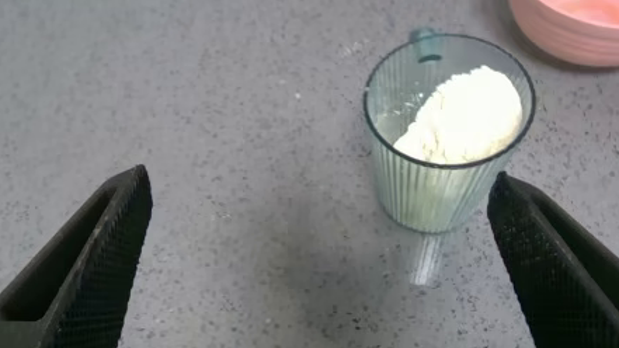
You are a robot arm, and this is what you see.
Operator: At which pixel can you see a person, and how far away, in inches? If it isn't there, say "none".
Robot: none
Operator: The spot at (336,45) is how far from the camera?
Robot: 16.3 in
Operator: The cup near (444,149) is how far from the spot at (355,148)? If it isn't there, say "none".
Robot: 4.1 in
